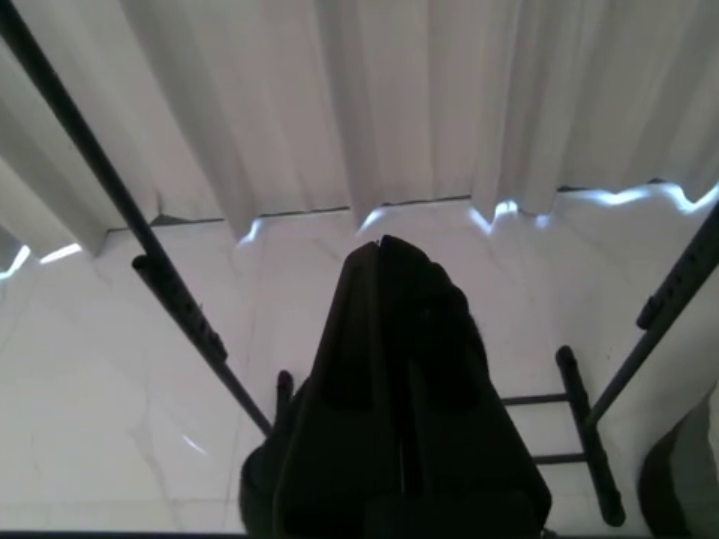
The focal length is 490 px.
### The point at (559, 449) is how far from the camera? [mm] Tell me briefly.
The point at (559, 449) appears at a camera distance of 1120 mm.

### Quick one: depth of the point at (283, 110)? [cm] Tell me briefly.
The z-distance from the camera to the point at (283, 110) is 130.0 cm.

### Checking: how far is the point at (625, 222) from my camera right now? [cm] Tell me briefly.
The distance between the lens and the point at (625, 222) is 149.8 cm.

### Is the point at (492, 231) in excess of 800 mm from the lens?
yes

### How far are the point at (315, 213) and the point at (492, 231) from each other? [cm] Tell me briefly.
Measured point to point, the point at (315, 213) and the point at (492, 231) are 57.8 cm apart.

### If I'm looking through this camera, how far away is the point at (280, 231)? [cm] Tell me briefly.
From where the picture was taken, the point at (280, 231) is about 161.5 cm away.

